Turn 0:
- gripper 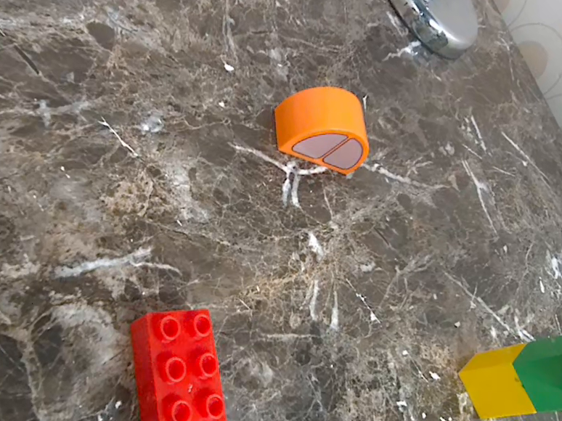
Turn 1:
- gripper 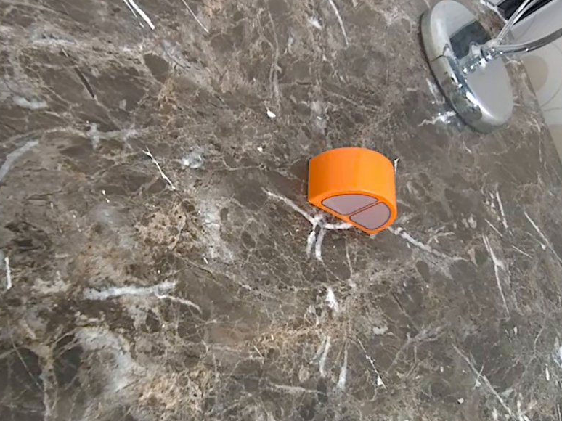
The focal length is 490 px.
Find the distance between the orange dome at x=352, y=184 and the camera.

30.9 cm

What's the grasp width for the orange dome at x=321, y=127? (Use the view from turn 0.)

5.8 cm

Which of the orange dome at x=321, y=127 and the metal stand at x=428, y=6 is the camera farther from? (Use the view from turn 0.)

The metal stand

